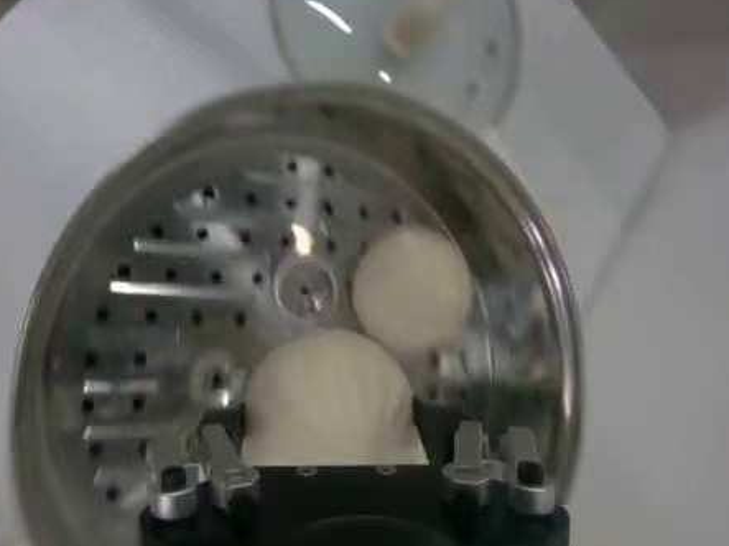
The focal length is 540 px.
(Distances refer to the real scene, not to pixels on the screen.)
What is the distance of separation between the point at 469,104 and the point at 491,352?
1.049 ft

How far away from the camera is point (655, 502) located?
48.2cm

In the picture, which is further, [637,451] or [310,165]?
[637,451]

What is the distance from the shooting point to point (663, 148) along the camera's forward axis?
0.723 m

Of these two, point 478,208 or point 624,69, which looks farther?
point 624,69

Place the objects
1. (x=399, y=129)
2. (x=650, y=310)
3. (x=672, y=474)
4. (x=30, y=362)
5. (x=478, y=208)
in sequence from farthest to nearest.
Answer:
(x=650, y=310), (x=672, y=474), (x=478, y=208), (x=399, y=129), (x=30, y=362)

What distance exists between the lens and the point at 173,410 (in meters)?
0.280

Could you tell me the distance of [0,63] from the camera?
14.89 inches

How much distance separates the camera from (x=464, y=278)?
328 mm

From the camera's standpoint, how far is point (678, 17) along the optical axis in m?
0.847

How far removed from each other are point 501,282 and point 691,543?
11.80 inches

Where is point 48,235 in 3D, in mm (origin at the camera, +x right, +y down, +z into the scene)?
(-238, -28, 385)

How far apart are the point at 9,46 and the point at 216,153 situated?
22.3cm

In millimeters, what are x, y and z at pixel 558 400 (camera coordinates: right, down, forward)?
(112, 75, 326)

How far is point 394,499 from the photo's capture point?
148 mm

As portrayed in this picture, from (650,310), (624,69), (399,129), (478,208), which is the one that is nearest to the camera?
(399,129)

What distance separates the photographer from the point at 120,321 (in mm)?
270

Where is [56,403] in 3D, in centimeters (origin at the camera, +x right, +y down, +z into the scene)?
(-15.1, 6.4, 25.0)

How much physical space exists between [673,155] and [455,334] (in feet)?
1.781

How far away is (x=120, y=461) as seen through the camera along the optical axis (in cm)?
26.4

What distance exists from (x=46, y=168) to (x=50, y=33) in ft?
0.345

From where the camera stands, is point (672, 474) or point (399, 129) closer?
point (399, 129)

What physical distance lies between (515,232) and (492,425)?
4.89 inches
